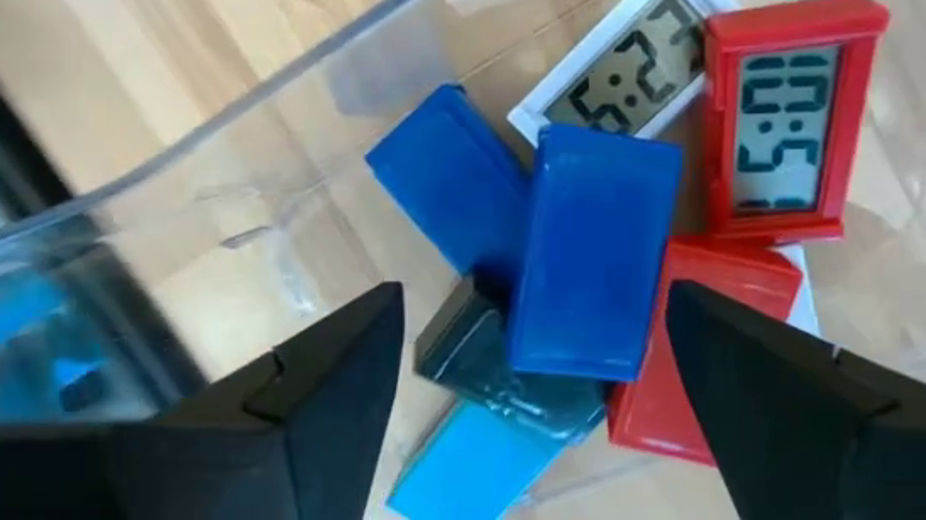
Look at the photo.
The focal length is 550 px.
the blue rectangular block seen at (586, 249) vs the small red-framed digital clock seen at (791, 112) nearest fingers - the blue rectangular block
the white-framed clock seen at (639, 63) horizontal offset from tool tip - 3 cm to the right
the white-framed clock seen at (639, 63) depth along approach from the gripper tips - 6 cm
